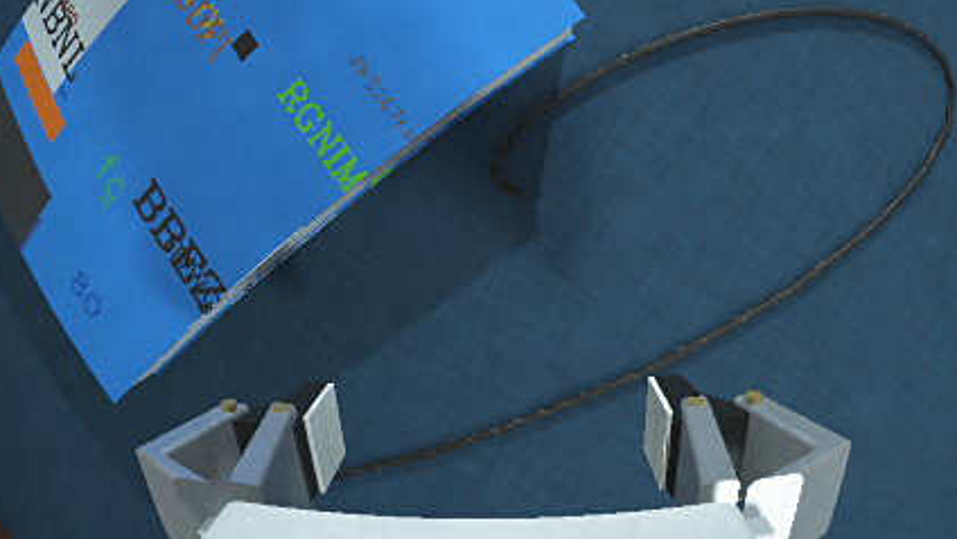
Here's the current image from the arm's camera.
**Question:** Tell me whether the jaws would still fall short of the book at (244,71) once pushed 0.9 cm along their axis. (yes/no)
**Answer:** yes

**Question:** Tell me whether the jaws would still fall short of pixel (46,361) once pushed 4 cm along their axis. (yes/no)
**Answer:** yes

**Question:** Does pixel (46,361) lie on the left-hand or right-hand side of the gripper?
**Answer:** left

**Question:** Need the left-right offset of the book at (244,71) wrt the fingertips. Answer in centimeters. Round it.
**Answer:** left 8 cm

